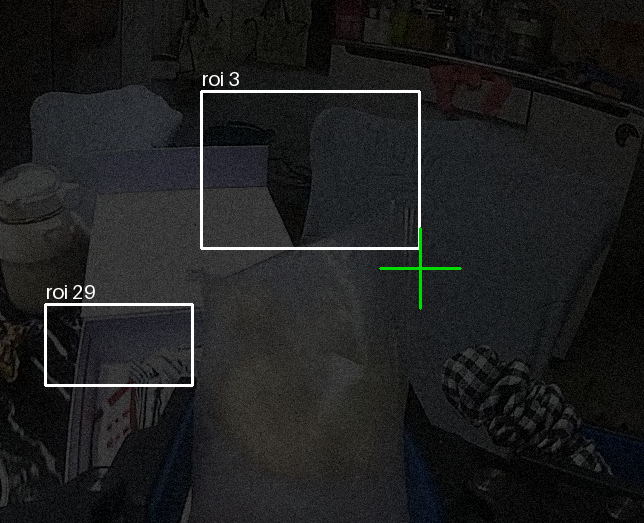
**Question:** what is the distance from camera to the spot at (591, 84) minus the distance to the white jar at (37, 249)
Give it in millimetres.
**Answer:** Roughly 796 mm farther from the camera.

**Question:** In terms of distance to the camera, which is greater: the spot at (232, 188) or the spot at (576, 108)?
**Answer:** The spot at (576, 108) is deeper.

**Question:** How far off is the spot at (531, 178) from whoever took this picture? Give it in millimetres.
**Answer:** About 576 mm from the camera.

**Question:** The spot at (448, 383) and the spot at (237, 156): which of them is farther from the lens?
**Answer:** Probably the spot at (237, 156).

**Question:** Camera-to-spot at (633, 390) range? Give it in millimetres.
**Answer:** That's 1497 mm.

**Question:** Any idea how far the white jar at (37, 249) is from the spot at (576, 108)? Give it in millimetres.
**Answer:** Somewhere around 1472 mm.

